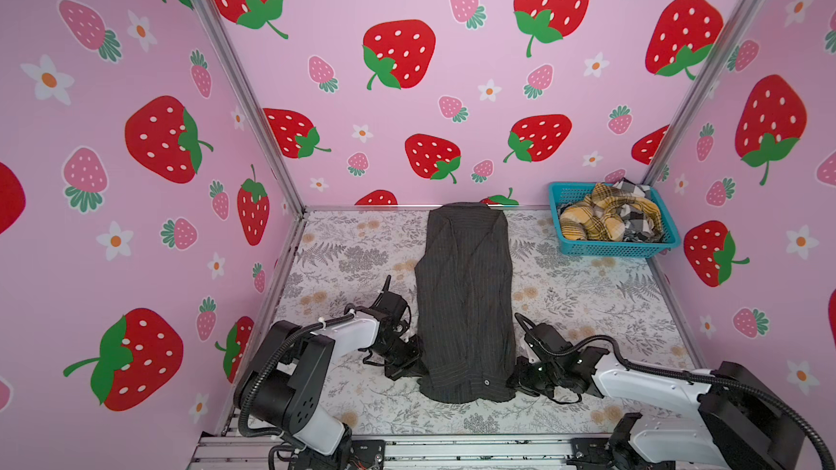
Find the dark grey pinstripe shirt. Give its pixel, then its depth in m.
(462, 271), 1.055 m
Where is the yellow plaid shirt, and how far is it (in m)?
(624, 209), 1.075 m
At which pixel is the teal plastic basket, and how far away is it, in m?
(669, 240), 1.042 m
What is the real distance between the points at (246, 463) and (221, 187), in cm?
63.0
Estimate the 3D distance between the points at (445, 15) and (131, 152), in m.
0.688
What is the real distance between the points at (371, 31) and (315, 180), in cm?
51.9
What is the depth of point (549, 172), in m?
1.166
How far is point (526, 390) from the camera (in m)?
0.767
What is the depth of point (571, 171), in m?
1.178
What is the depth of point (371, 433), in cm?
79.3
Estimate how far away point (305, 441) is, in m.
0.548
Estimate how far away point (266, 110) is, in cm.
98.0
